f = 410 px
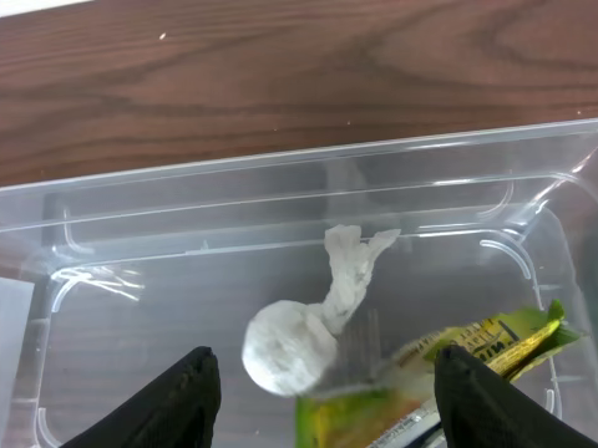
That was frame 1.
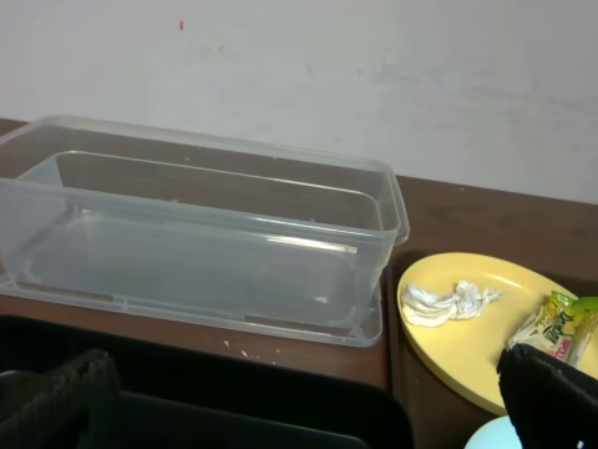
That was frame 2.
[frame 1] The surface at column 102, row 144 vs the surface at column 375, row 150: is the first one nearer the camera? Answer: No.
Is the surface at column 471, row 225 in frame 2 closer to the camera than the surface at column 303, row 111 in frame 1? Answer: No.
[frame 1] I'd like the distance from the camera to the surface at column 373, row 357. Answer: Roughly 21.3 centimeters.
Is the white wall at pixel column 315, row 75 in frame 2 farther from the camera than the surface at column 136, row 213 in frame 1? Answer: Yes.
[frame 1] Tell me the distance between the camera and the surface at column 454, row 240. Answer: Roughly 22.2 centimeters.
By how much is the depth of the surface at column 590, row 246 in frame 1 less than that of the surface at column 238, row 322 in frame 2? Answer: 11.4 centimeters.
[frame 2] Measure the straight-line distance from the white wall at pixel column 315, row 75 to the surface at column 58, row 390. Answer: Roughly 52.8 centimeters.
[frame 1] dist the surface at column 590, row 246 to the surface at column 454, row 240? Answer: Roughly 6.9 centimeters.
